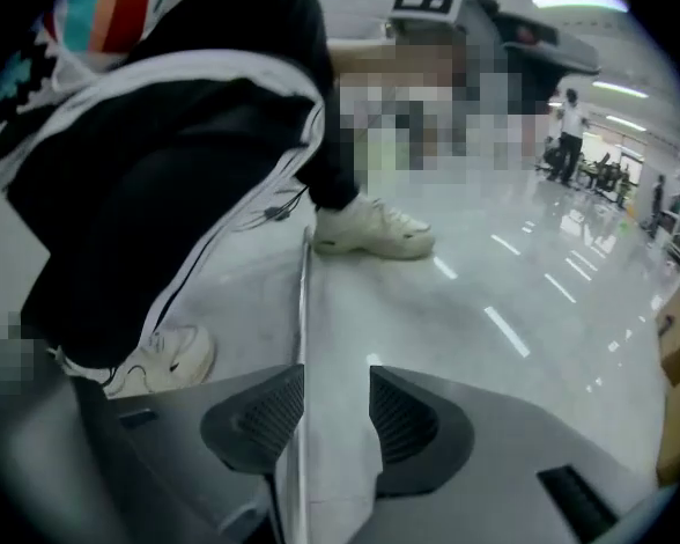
- closer: the spot at pixel 376,243 or the spot at pixel 436,322: The spot at pixel 436,322
- the spot at pixel 302,324/the spot at pixel 401,337 farther from lens: The spot at pixel 302,324
- the spot at pixel 286,332 depth value: 9.2 inches
- the spot at pixel 489,318 depth (from camera): 7.6 inches
- distance between the spot at pixel 376,243 and the spot at pixel 302,324: 7.6 inches
- estimated depth of the spot at pixel 296,359: 7.8 inches
